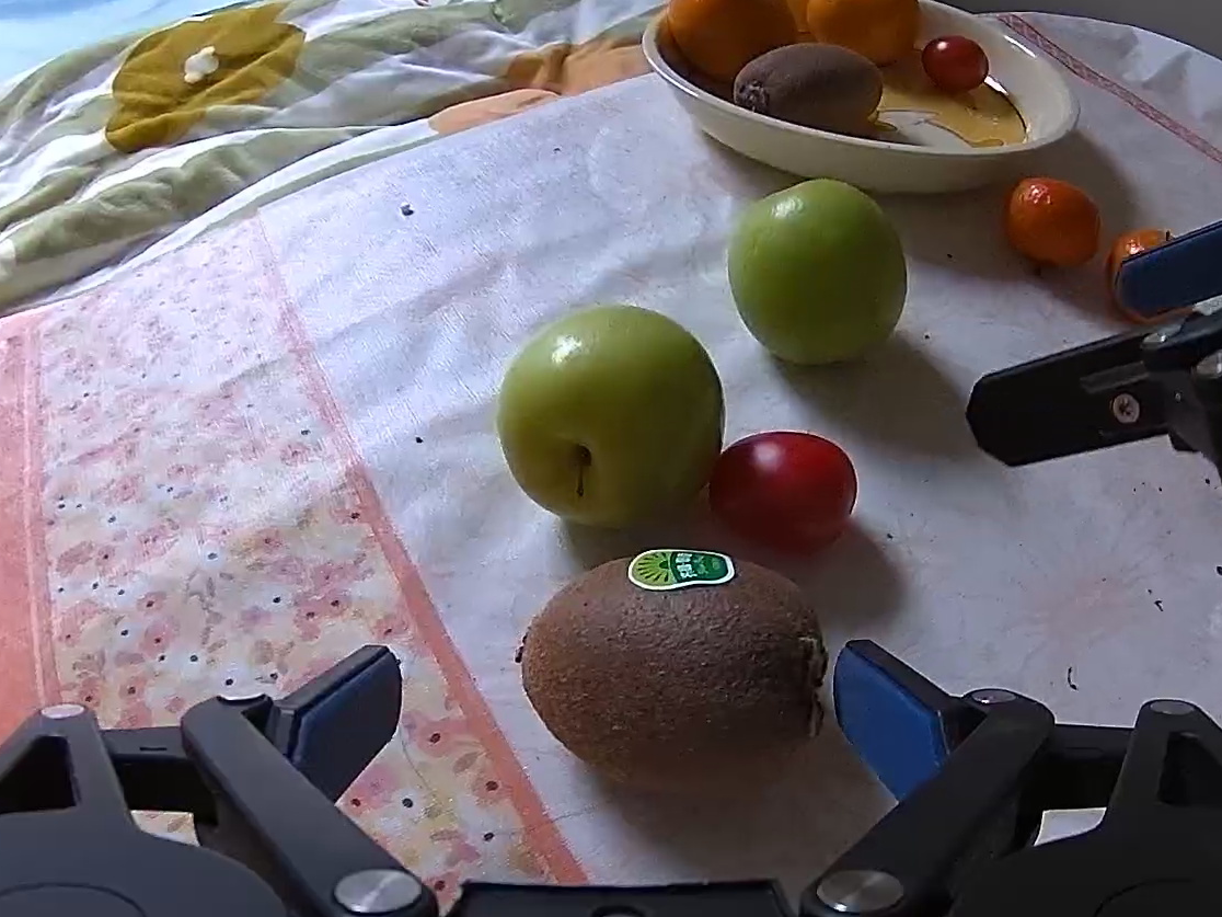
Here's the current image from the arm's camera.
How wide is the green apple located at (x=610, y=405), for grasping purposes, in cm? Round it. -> 5cm.
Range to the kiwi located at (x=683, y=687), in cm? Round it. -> 14cm.
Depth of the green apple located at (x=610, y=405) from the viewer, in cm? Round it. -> 18cm.
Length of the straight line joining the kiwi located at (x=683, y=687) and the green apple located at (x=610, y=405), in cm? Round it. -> 7cm.
